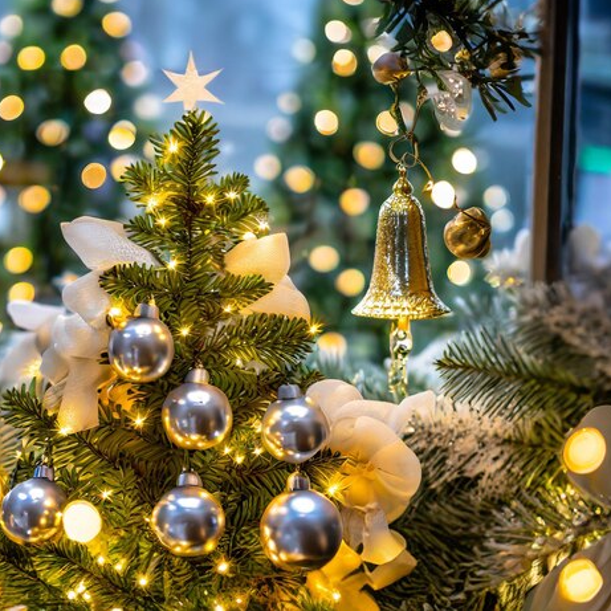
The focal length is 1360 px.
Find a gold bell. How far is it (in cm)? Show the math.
Pixel: (400, 263)
Edge pixels: (400, 318), (402, 167)
Size in pixels = √((402 − 400)² + (318 − 167)²) = 151 px
Physical size ≈ 9.2 cm
Depth = focal length × physical size / size in pixels = 1360 × 9.2 / 151 = 82.9 cm
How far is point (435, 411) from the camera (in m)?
0.840
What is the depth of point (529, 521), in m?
0.777
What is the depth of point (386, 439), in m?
0.751
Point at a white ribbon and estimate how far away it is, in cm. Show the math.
Pixel: (272, 272)
Edge pixels: (245, 240), (305, 320)
Size in pixels = √((305 − 245)² + (320 − 240)²) = 100 px
Physical size ≈ 5.4 cm
Depth = focal length × physical size / size in pixels = 1360 × 5.4 / 100 = 73.4 cm
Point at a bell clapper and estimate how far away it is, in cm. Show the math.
Pixel: (399, 357)
Edge pixels: (396, 402), (402, 317)
Size in pixels = √((402 − 396)² + (402 − 317)²) = 85 px
Physical size ≈ 5.1 cm
Depth = focal length × physical size / size in pixels = 1360 × 5.1 / 85 = 81.6 cm
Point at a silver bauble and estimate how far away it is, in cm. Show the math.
Pixel: (301, 528)
Edge pixels: (298, 472), (301, 569)
Size in pixels = √((301 − 298)² + (569 − 472)²) = 97 px
Physical size ≈ 4.7 cm
Depth = focal length × physical size / size in pixels = 1360 × 4.7 / 97 = 65.9 cm
